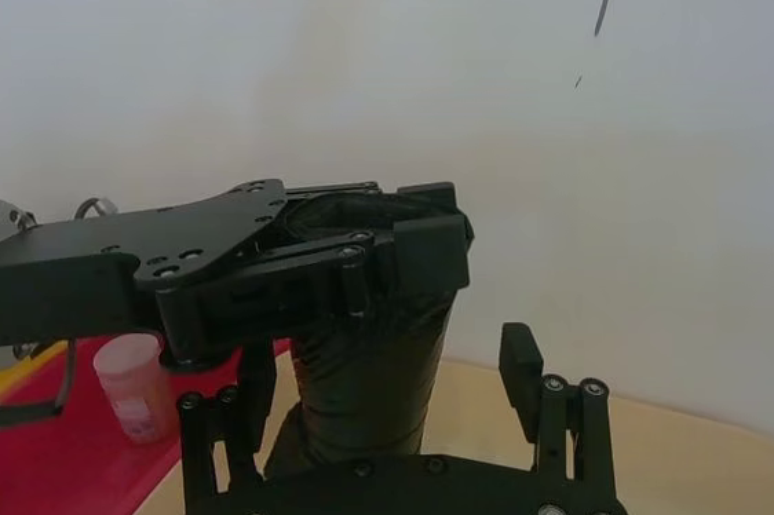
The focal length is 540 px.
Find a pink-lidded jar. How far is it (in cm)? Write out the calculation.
Pixel: (132, 377)
Edge pixels: (108, 398), (168, 378)
Size in the image = √((168 - 108)² + (398 - 378)²) = 63 px
Actual size ≈ 4.7 cm
Depth = focal length · actual size / size in the image = 540 · 4.7 / 63 = 40.3 cm
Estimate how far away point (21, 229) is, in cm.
19.4
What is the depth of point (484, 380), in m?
0.373
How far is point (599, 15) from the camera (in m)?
0.264
